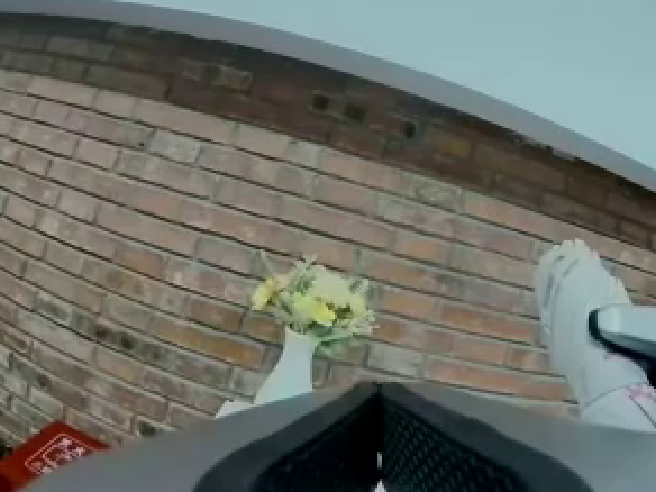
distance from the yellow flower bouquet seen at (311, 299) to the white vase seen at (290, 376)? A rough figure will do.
around 129 mm
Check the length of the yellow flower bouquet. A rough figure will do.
around 191 mm
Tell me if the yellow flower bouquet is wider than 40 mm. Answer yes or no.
yes
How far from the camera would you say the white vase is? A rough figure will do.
around 501 mm
